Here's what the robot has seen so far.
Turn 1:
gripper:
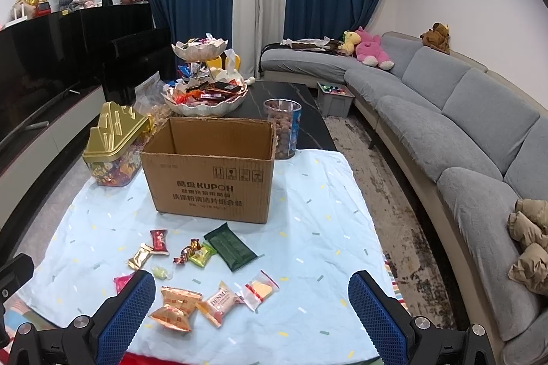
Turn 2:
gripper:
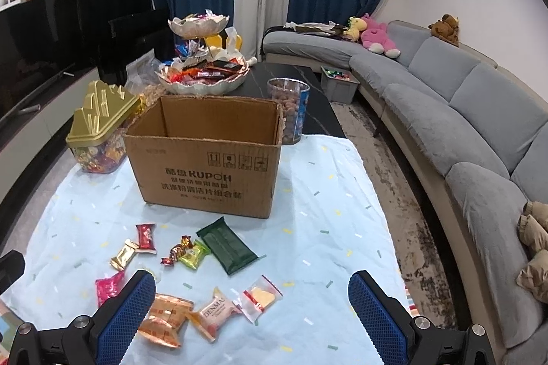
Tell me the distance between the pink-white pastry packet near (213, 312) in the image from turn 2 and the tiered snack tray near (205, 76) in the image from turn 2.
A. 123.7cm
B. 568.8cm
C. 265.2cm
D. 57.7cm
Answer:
D. 57.7cm
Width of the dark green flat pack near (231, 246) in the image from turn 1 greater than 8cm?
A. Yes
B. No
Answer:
B. No
